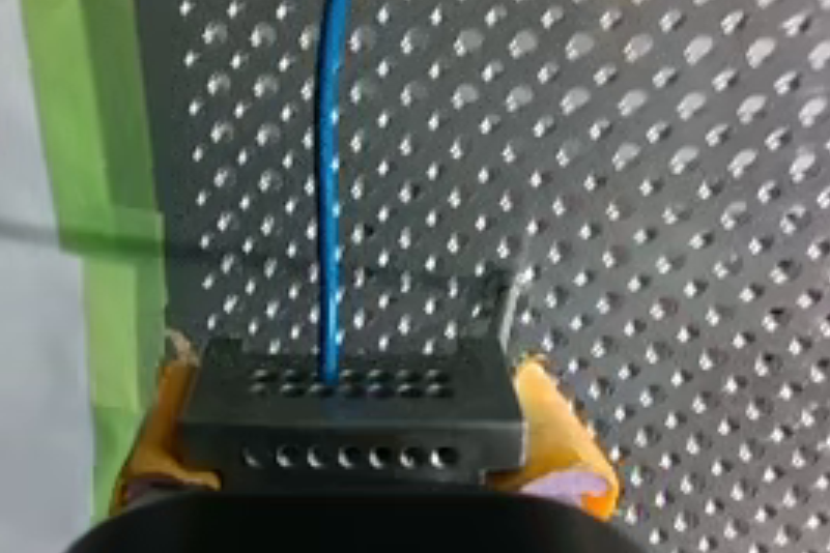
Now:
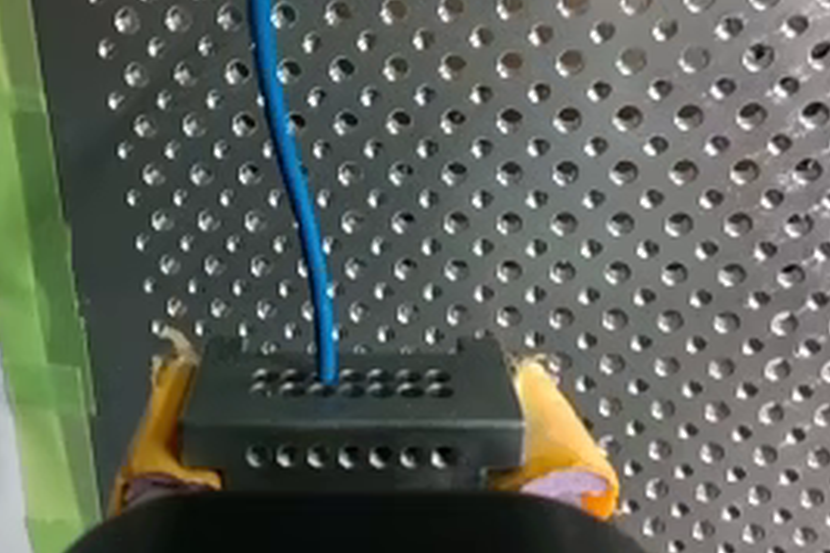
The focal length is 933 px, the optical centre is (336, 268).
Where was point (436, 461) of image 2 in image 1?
moved
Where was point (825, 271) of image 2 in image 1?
out of view
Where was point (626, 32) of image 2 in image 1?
[638, 457]
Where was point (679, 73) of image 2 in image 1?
[678, 491]
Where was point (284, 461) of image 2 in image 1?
moved
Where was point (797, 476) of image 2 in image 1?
out of view
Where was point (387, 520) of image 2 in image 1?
on the gripper
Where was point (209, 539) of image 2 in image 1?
on the gripper
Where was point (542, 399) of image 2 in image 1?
on the gripper
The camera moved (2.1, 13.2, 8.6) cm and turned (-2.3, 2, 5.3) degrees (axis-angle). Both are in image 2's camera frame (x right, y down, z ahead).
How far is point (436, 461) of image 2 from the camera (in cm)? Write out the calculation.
In image 1: it moved, so can't triangulate
Depth ≈ 11.4 cm
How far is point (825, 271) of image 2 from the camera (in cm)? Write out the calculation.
In image 1: out of view, so can't triangulate
Depth ≈ 34.0 cm
